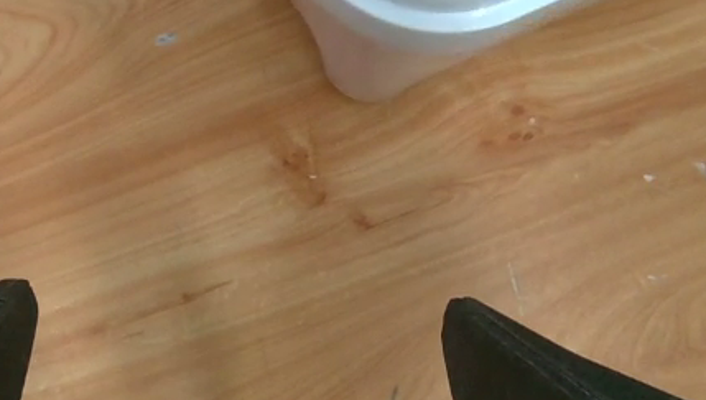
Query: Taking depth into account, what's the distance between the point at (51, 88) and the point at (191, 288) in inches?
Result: 4.0 in
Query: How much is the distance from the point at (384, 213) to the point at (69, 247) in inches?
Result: 5.0 in
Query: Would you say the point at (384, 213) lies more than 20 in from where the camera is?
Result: No
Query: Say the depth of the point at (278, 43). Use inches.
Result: 11.7 in
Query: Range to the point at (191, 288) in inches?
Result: 10.9 in
